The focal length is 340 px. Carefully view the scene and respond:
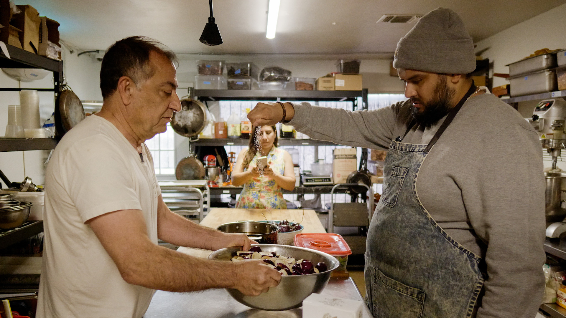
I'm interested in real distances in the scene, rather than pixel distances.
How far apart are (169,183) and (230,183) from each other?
88 cm

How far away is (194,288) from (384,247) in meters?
0.77

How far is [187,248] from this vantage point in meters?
1.94

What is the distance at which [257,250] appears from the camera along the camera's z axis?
54.1 inches

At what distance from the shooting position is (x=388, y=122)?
1.68 m

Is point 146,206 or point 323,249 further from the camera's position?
point 323,249

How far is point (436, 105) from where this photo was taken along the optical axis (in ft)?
4.35

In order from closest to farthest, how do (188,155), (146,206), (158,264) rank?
(158,264) < (146,206) < (188,155)

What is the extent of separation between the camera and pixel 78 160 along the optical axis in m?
0.99

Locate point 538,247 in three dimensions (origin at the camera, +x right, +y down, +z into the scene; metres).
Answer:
(0.80, 0.28, 1.07)

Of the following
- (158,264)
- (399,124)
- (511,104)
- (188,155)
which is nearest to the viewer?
(158,264)

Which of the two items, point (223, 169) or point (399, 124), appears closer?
point (399, 124)

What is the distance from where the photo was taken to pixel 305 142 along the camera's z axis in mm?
5145

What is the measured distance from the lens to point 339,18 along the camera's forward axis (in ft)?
13.1

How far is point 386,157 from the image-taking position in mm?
1566

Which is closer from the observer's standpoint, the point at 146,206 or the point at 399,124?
the point at 146,206

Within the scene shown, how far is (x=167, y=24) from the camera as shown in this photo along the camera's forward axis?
4211 mm

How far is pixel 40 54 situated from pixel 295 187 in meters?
3.34

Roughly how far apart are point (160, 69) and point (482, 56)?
509 centimetres

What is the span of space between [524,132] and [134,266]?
4.21 ft

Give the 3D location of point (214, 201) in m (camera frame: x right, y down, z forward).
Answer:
(-1.13, 0.70, 5.58)

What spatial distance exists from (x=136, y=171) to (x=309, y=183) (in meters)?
3.94

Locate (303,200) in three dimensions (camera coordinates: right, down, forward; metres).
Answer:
(0.31, 0.64, 5.27)
